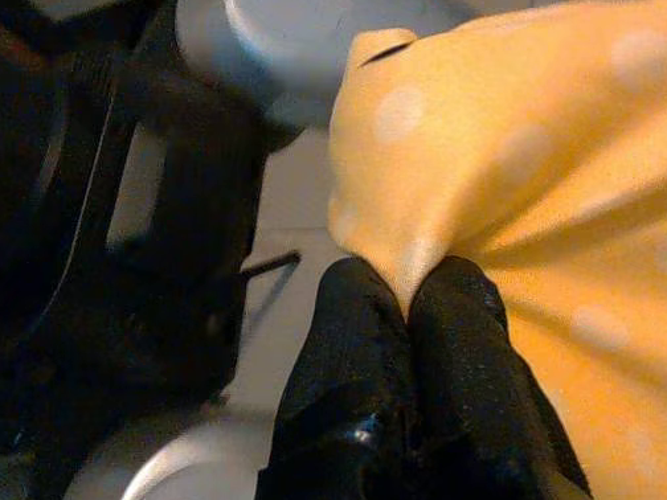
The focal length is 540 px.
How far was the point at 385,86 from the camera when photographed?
93 millimetres

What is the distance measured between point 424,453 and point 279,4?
217 millimetres

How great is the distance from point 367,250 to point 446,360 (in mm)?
29

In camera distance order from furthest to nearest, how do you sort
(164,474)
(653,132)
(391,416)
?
(164,474), (653,132), (391,416)

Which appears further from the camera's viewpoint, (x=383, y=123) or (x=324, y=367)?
(x=383, y=123)

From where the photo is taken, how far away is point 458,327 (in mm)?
71

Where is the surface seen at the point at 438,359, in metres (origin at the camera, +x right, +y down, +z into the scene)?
(0.013, 0.014, 0.068)

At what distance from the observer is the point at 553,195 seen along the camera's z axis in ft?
0.296

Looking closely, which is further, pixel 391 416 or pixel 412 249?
pixel 412 249

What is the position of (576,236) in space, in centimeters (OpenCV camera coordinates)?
(4.4, -0.2, 9.4)

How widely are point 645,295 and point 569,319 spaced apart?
1.4cm

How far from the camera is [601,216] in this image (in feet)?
0.298

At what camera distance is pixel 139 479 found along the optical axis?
21.1 centimetres

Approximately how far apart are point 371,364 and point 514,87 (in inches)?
1.98

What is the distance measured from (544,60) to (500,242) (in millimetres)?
32

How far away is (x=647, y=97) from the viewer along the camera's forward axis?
0.268 ft

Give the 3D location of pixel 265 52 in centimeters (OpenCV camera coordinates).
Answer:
(-2.9, -8.5, 22.9)

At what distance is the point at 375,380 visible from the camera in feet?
0.201

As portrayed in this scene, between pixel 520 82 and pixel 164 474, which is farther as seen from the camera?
pixel 164 474

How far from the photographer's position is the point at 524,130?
8.3 cm

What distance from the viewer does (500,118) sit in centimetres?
8.3

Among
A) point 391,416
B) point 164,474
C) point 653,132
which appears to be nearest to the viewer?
point 391,416

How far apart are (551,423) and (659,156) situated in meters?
0.048
